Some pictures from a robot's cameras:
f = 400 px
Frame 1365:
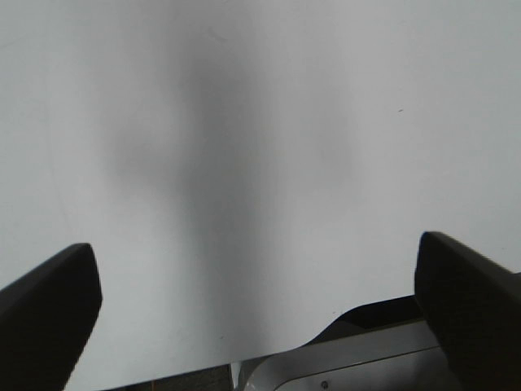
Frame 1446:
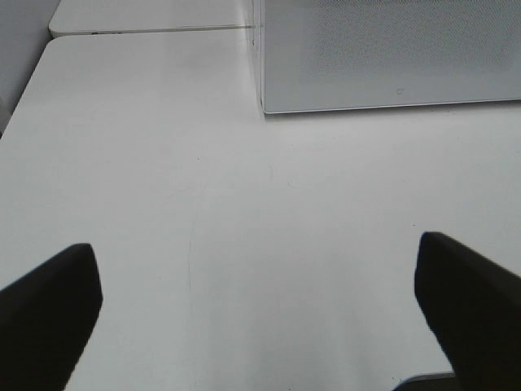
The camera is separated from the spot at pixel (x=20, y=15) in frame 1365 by 23.9cm.
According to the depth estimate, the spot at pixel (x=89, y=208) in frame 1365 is 26.1cm from the camera.
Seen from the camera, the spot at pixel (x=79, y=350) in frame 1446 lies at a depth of 11.0cm.
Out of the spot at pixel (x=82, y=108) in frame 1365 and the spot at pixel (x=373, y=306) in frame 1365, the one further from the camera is the spot at pixel (x=373, y=306) in frame 1365.
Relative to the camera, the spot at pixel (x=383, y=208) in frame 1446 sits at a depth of 44.5cm.
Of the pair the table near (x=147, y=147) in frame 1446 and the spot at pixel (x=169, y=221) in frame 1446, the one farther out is the table near (x=147, y=147) in frame 1446.
